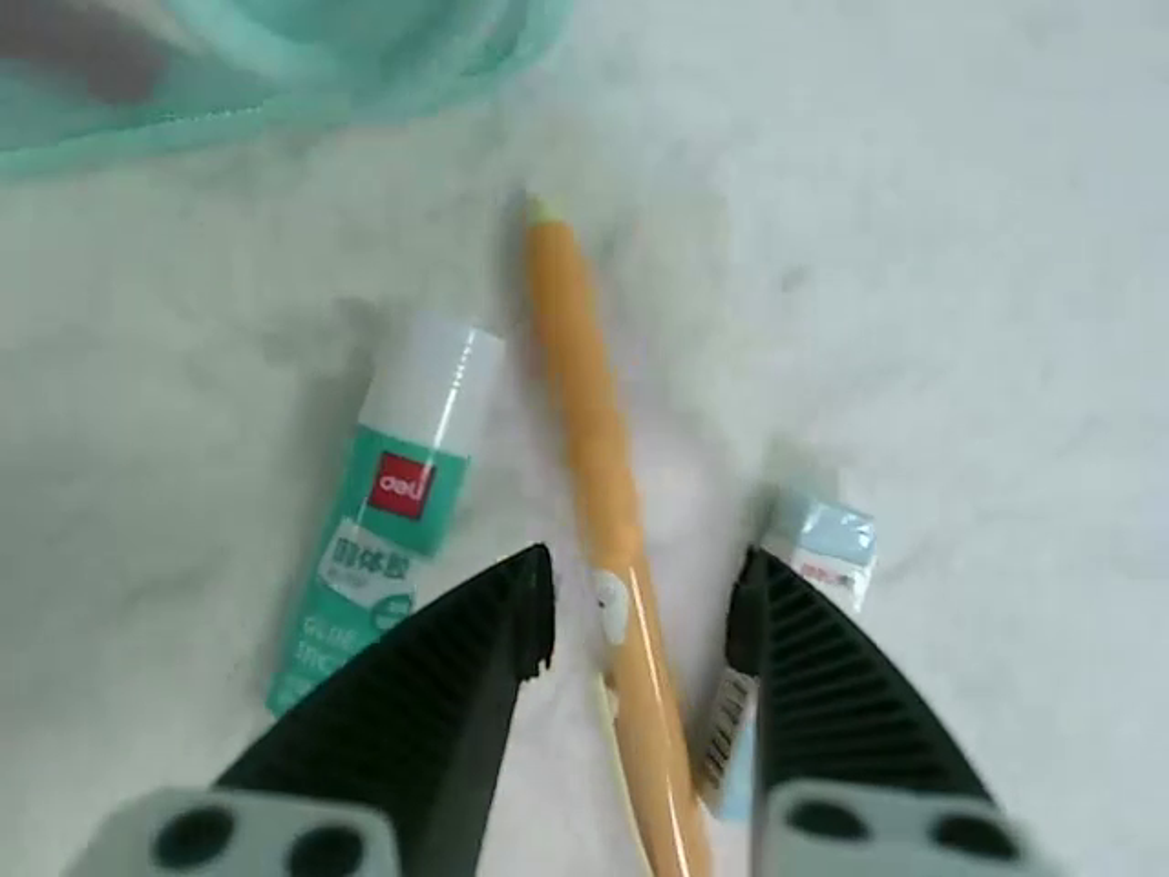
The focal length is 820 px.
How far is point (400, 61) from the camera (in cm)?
14.9
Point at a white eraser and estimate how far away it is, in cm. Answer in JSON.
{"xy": [833, 538], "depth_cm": 15.8}
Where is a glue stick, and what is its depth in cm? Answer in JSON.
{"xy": [386, 530], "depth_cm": 13.5}
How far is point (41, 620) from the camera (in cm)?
14.1
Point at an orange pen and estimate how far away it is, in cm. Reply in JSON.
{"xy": [603, 530], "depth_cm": 15.3}
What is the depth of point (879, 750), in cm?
8.8
